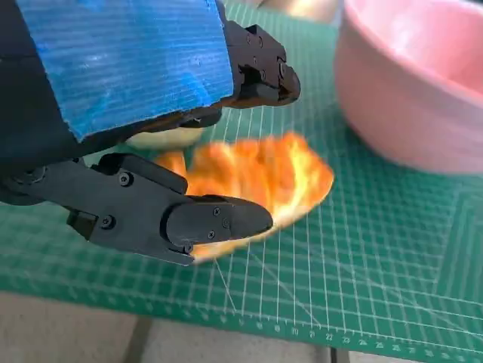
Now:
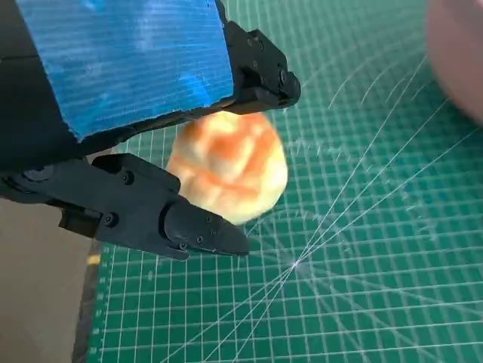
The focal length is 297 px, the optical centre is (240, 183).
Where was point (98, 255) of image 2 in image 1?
hidden
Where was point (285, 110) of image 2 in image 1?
hidden
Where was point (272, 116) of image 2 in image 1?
hidden
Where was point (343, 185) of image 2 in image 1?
hidden
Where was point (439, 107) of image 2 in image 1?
[343, 128]
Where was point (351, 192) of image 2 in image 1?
hidden
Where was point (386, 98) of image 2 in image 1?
[306, 111]
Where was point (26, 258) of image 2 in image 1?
out of view
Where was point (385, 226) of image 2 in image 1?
hidden
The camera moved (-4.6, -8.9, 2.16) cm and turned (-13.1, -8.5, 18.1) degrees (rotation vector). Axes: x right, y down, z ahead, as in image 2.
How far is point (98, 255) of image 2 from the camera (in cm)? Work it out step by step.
In image 1: hidden, so can't triangulate
Depth ≈ 19.2 cm
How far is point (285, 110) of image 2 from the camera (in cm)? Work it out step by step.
In image 1: hidden, so can't triangulate
Depth ≈ 23.4 cm
